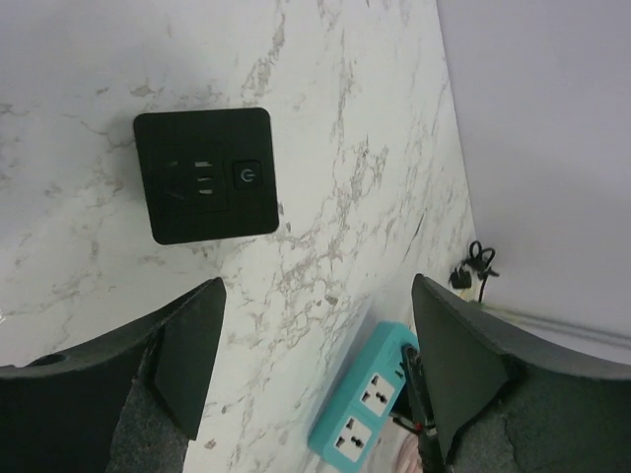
Of the surface at 62,145 and the surface at 310,288, the shallower in depth is the surface at 62,145.
Of the surface at 401,220 and the surface at 177,446, the shallower in depth is the surface at 177,446.
Of the surface at 363,146 and the surface at 279,258, the shallower in depth is the surface at 279,258.
As far as I can tell, the surface at 281,448 is 0.35 m from the camera.
